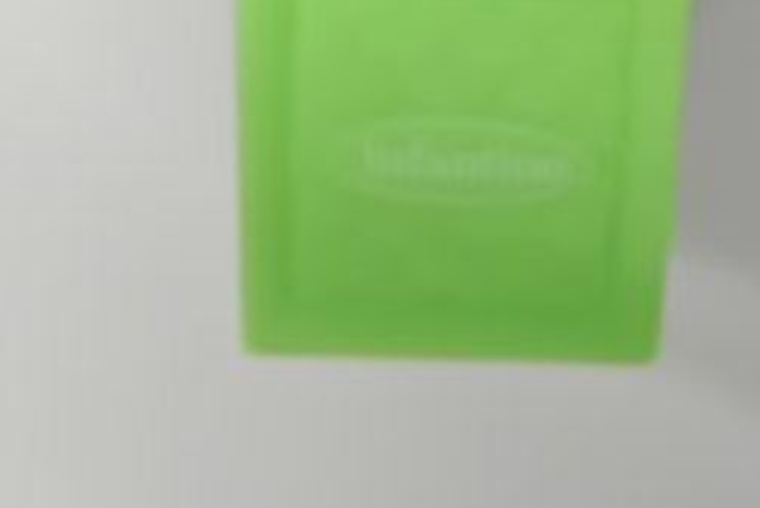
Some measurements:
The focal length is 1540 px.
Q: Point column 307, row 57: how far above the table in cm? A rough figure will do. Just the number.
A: 11
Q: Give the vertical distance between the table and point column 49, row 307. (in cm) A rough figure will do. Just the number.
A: 0
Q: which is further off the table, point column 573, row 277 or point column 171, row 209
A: point column 573, row 277
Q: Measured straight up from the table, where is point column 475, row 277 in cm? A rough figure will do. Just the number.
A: 11
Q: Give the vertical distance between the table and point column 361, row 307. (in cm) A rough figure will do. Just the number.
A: 11
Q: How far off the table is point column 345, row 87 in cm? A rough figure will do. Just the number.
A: 11
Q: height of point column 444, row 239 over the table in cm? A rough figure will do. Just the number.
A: 11
